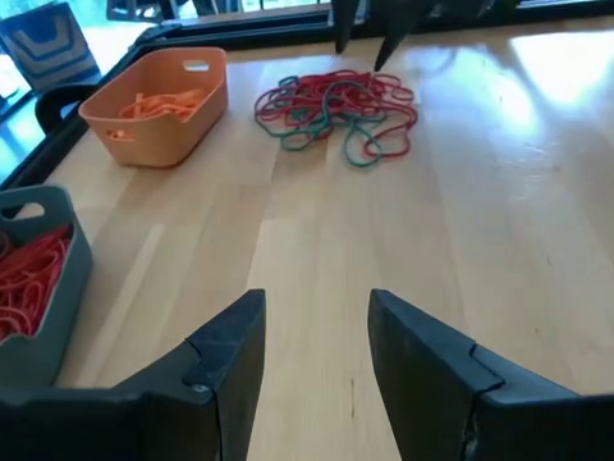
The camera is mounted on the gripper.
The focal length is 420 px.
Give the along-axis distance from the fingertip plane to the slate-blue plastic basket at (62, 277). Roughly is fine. Approximately 14 centimetres.
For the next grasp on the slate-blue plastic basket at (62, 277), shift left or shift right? Left.
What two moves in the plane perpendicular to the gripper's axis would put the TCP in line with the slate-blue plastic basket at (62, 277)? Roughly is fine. Left by 15 centimetres / down by 6 centimetres.
